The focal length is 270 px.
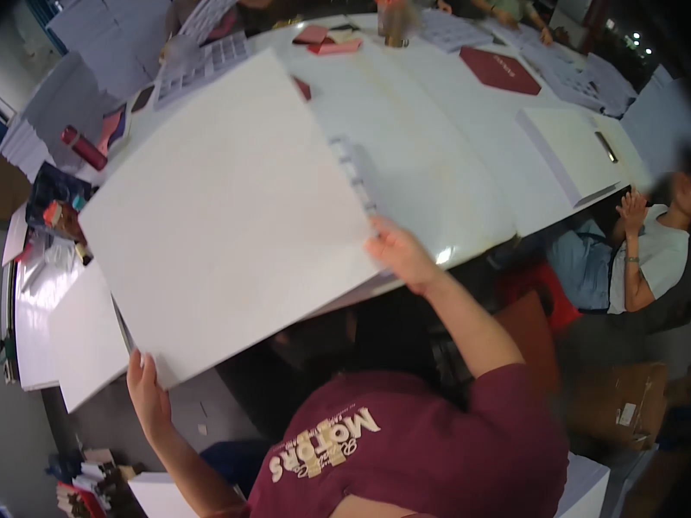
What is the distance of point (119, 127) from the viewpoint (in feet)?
2.334

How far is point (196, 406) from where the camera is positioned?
106.5cm

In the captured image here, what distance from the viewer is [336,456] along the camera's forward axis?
21.7 centimetres

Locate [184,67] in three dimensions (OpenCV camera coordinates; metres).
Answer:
(-0.663, -0.828, 0.755)

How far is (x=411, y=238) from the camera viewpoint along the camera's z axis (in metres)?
0.350

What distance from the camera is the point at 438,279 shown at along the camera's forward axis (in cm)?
34.5

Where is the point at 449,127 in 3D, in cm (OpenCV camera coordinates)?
(29.3, -36.6, 63.7)

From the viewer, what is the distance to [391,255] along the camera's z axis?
1.138ft

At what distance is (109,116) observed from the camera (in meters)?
0.714

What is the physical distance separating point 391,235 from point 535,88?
1017 millimetres

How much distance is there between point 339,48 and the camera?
0.748m

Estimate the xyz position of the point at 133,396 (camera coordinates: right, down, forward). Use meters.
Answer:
(-0.315, 0.206, 0.262)

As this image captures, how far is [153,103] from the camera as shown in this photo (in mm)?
724
